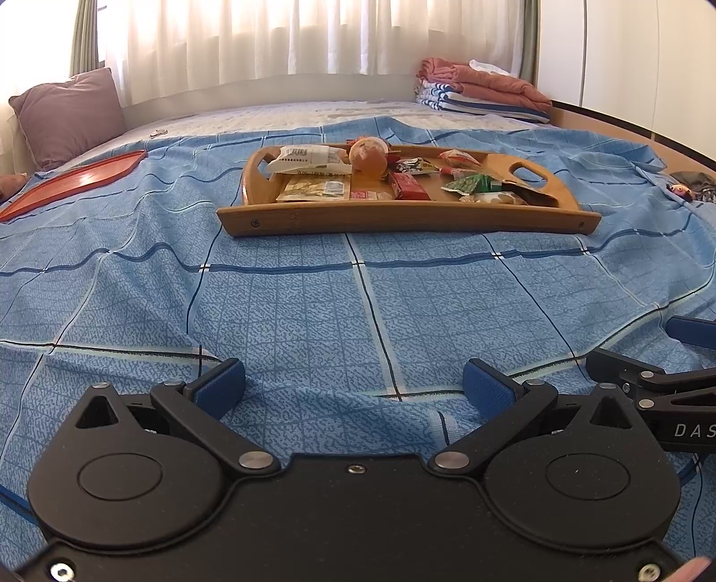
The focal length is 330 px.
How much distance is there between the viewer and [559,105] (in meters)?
1.204

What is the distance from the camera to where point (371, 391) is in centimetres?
14.3

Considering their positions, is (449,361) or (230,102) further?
(230,102)

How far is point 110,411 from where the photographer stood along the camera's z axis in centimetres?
7.0

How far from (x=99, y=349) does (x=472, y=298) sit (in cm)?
22.6

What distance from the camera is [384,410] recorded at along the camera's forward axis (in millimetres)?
128

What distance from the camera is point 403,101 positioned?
5.030 ft

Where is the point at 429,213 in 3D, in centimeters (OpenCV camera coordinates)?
(6.0, -5.7, 26.9)

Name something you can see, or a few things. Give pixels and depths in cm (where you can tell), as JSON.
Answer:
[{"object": "white packet", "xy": [308, 160], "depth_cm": 35.2}, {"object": "red box", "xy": [410, 186], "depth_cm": 30.9}, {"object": "empty red tray", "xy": [71, 179]}, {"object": "mauve pillow", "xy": [66, 116]}, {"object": "wooden tray", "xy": [402, 217], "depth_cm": 26.9}, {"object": "round orange cup", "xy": [368, 154], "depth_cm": 36.7}]

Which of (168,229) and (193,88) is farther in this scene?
(193,88)

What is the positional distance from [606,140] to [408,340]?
102.1 centimetres

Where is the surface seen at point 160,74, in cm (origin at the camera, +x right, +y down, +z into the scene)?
(-96.0, -101.9, 119.7)

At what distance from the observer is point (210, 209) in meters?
0.287

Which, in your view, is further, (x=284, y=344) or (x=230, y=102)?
(x=230, y=102)

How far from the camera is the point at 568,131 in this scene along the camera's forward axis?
2.602ft

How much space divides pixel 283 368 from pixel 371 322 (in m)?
0.055

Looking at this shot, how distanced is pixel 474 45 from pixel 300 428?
1958 mm

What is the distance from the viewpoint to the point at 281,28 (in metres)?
1.209
